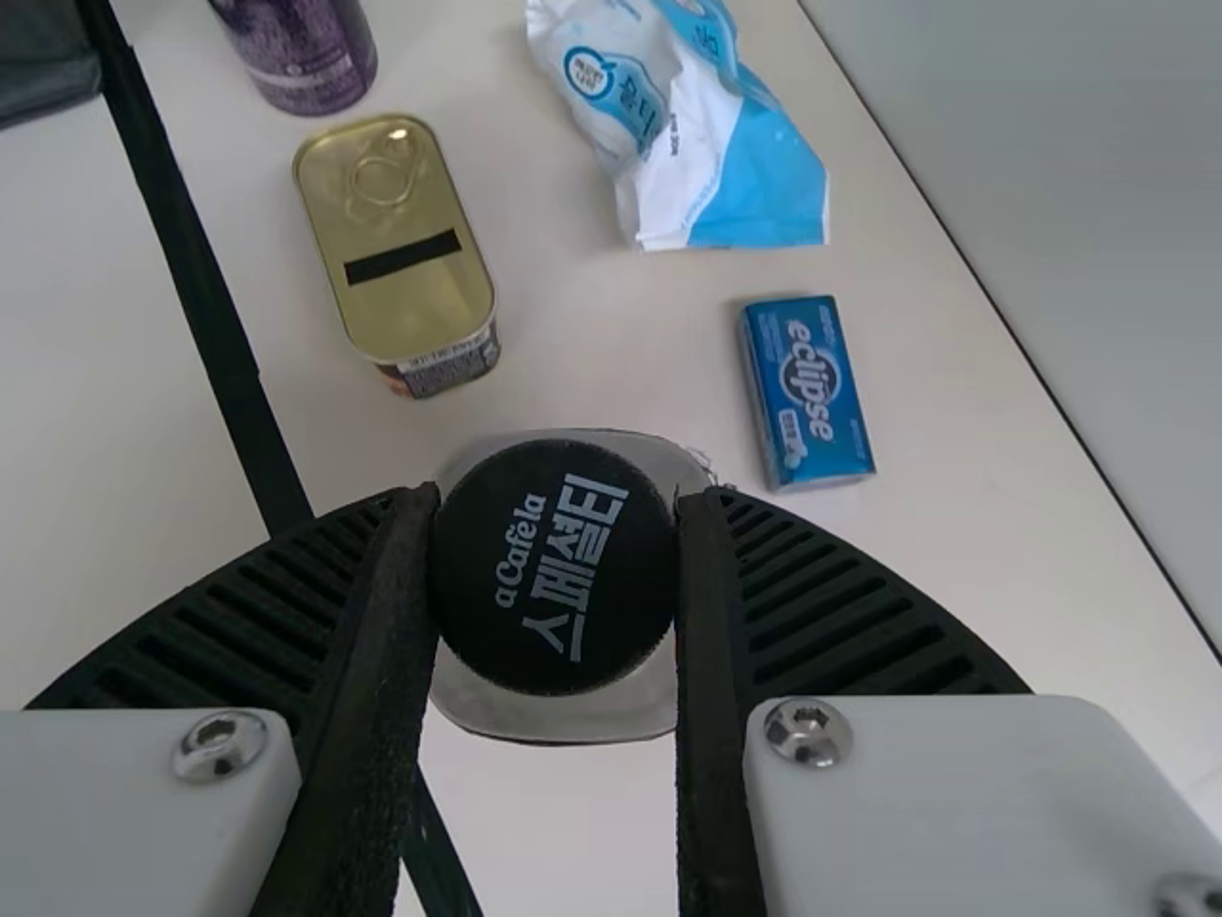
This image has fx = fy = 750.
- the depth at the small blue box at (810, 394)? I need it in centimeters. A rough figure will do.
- 30 cm
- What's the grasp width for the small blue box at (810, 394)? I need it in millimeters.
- 42 mm
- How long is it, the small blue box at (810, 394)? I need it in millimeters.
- 78 mm
